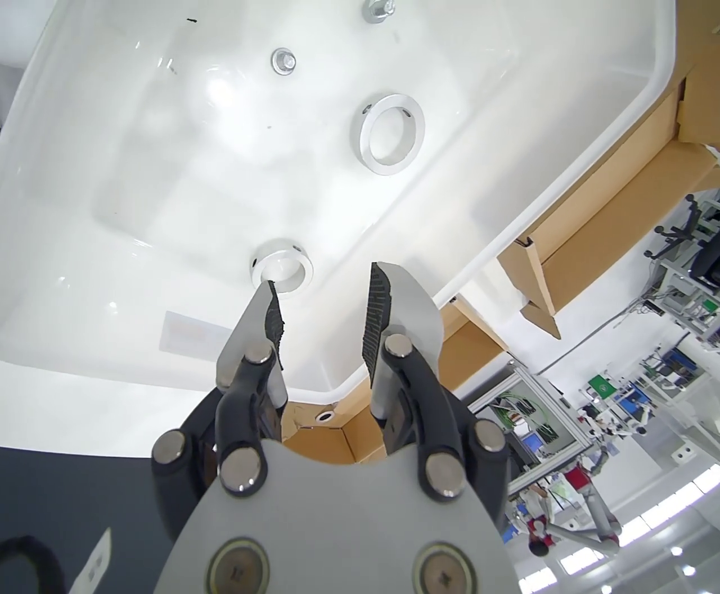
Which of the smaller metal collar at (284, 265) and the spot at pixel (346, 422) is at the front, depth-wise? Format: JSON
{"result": "smaller metal collar at (284, 265)"}

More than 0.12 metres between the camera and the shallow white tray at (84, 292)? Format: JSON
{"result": true}

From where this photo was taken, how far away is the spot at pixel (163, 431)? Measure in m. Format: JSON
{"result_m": 0.314}

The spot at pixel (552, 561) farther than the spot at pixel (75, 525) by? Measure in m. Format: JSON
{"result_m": 3.572}

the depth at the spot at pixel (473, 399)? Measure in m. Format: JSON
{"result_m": 3.038}

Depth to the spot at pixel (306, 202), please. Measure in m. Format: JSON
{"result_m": 0.202}

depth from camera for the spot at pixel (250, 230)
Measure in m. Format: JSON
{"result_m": 0.201}

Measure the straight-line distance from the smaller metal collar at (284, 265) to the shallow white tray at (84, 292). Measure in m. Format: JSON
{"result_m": 0.140}

